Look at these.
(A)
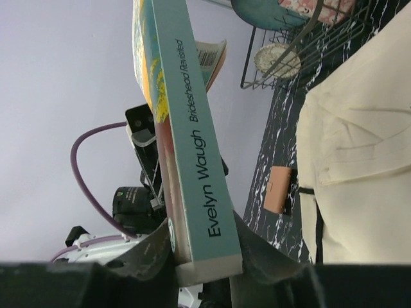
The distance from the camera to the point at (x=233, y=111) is 783 millimeters.
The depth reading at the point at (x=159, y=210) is 345 millimeters.
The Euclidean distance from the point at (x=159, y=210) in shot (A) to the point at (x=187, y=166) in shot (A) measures 264 millimeters.
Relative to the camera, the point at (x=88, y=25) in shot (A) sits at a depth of 699 millimeters.
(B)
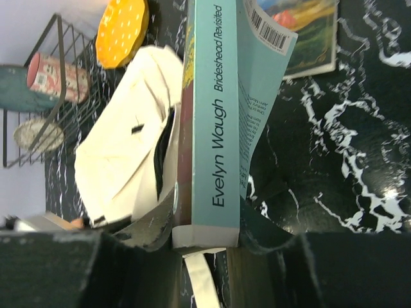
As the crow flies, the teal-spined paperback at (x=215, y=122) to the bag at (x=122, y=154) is 424 millimeters.
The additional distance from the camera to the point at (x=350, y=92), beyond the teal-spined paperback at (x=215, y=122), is 197 millimeters.
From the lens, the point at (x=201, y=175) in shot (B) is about 81 millimeters away.
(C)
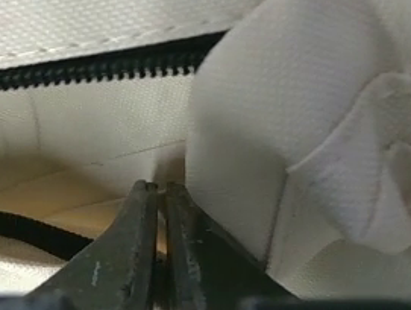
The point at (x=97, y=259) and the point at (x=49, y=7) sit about 47 millimeters from each other.
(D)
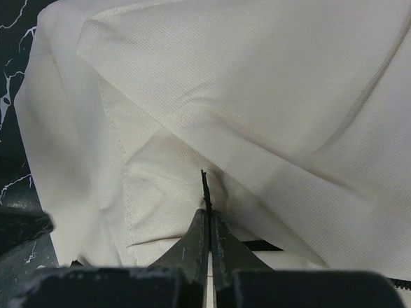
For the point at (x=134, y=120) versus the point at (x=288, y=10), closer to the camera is the point at (x=288, y=10).
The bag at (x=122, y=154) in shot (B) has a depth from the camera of 478 millimeters.
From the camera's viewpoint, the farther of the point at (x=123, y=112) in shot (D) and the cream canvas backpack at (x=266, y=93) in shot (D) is the point at (x=123, y=112) in shot (D).
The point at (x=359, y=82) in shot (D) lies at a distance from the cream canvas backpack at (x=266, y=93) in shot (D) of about 41 millimeters.
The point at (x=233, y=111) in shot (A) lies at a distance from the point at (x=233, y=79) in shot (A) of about 96 millimeters.
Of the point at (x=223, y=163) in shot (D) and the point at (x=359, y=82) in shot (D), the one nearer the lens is the point at (x=359, y=82) in shot (D).
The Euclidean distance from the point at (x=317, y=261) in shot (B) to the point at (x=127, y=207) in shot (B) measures 447 millimeters.
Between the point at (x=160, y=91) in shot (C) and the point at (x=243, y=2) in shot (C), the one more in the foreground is the point at (x=243, y=2) in shot (C).
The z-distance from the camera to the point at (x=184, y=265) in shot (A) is 89 millimeters.
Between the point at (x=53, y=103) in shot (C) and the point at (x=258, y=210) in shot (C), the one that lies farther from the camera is the point at (x=53, y=103) in shot (C).
